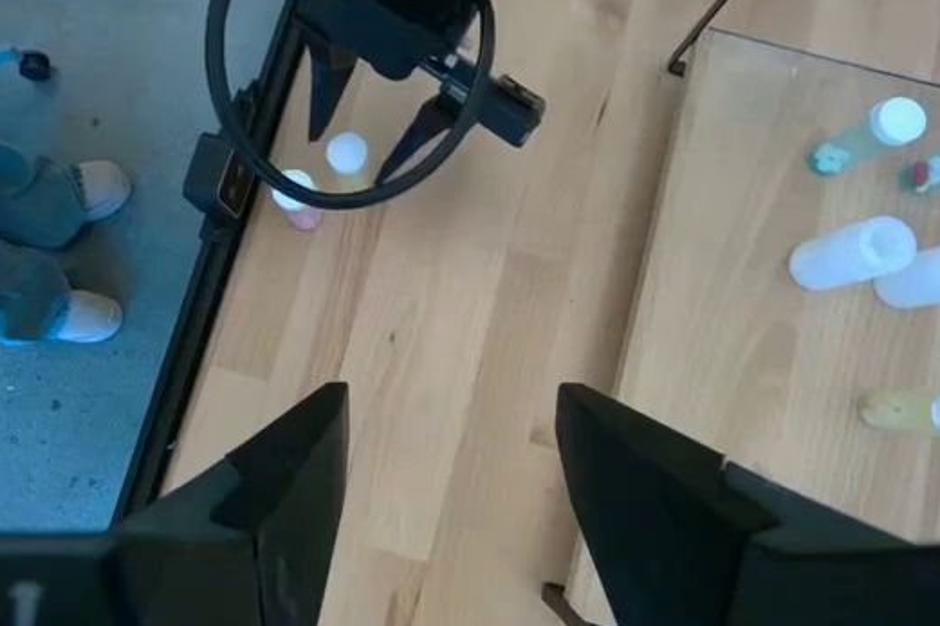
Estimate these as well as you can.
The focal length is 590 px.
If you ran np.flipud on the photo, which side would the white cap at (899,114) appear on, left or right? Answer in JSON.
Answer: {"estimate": "right"}
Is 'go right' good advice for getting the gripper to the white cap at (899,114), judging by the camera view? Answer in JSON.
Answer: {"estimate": "yes"}
